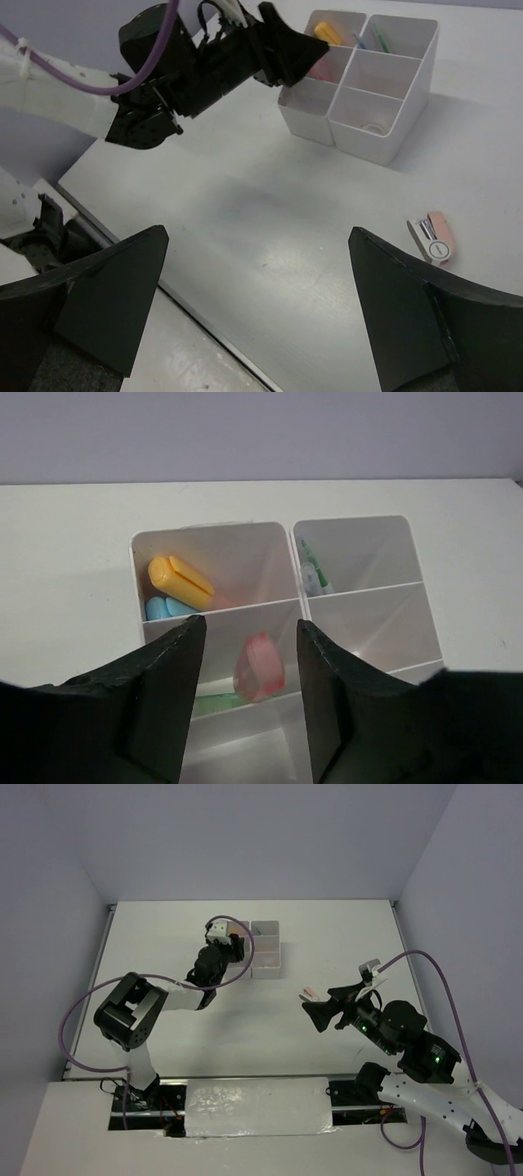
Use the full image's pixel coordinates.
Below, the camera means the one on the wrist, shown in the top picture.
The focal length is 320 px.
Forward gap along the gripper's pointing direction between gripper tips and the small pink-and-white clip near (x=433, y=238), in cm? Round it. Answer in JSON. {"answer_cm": 12}
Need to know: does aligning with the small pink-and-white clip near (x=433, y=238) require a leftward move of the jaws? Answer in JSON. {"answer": false}
